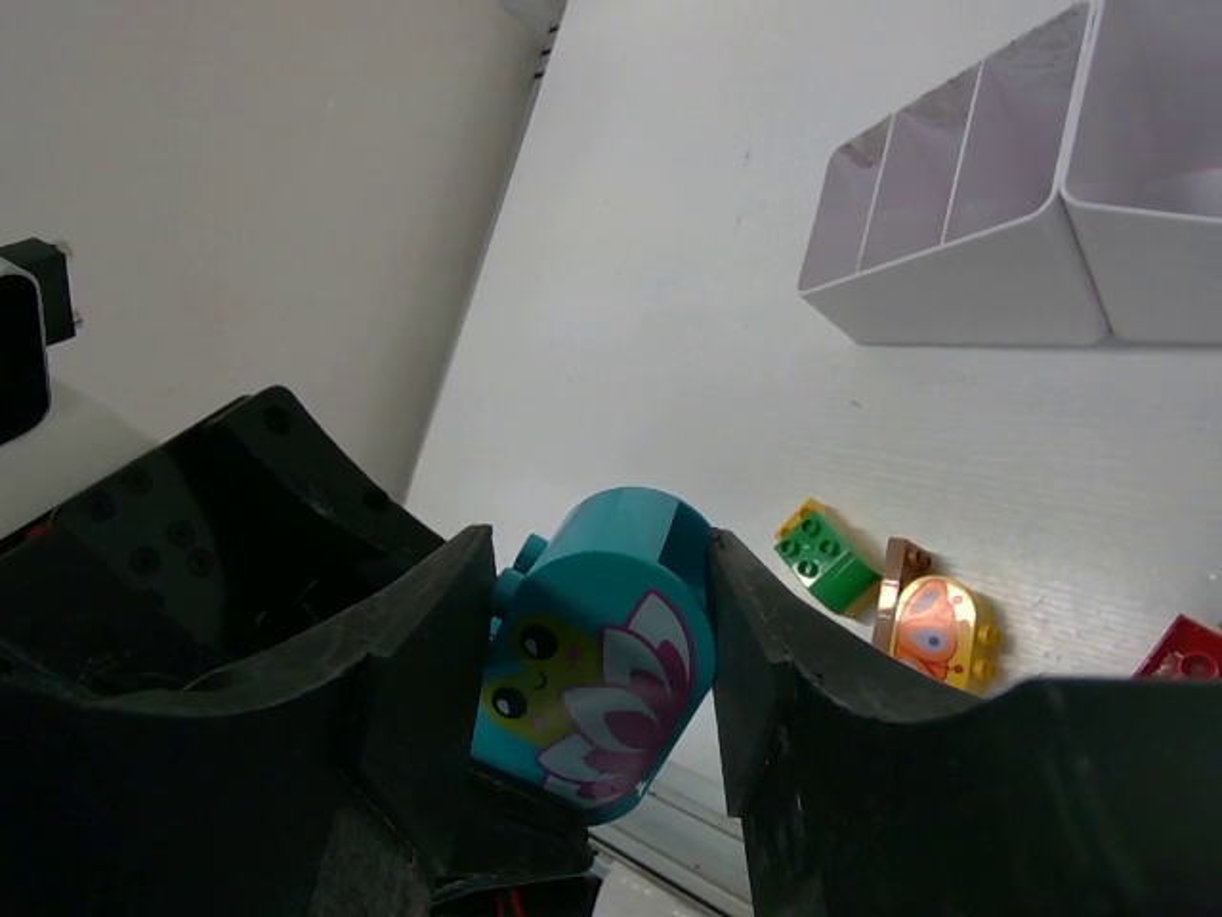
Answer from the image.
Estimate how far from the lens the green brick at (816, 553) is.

The camera is 40.0cm from the green brick at (816, 553).

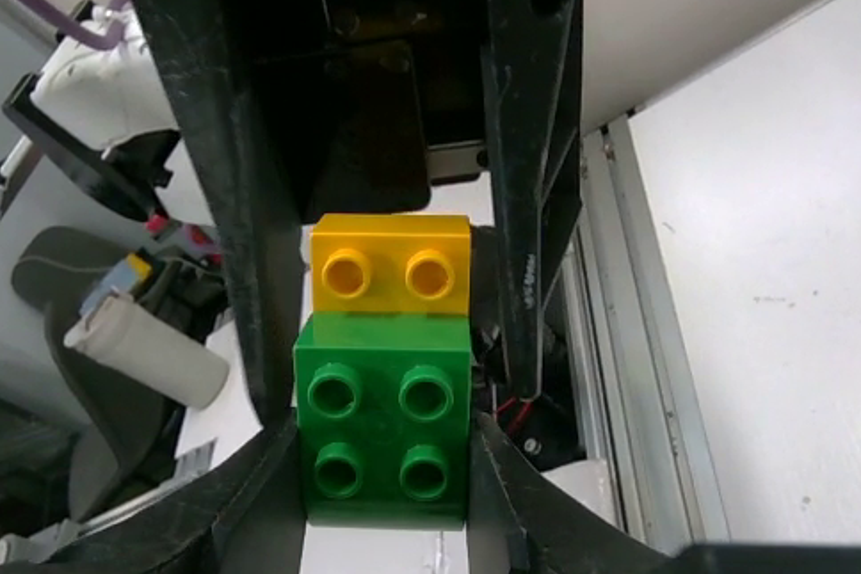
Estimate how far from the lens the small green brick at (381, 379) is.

The camera is 12.4cm from the small green brick at (381, 379).

